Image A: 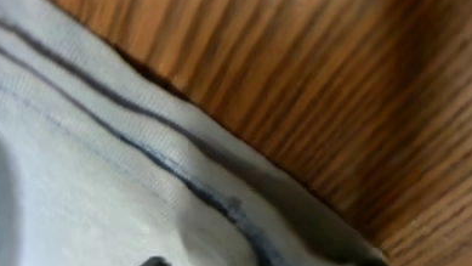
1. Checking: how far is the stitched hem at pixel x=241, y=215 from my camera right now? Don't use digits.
ninety-eight millimetres
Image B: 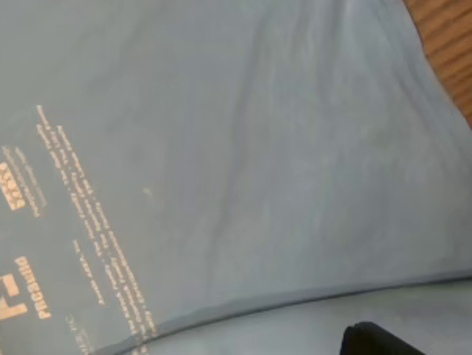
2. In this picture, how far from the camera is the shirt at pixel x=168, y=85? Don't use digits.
three hundred fifty-one millimetres
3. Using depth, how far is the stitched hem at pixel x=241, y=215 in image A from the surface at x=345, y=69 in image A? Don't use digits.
forty-five millimetres
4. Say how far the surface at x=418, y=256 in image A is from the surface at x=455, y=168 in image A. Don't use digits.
twenty-eight millimetres
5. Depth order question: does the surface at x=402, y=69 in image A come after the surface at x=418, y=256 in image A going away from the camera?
no
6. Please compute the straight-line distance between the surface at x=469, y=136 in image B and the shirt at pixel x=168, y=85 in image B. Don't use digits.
one hundred eighty-five millimetres
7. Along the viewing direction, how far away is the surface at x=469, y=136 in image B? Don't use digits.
three hundred six millimetres
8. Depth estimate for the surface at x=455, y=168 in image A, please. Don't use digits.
seventy-seven millimetres
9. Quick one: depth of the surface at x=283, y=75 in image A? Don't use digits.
seventy-eight millimetres
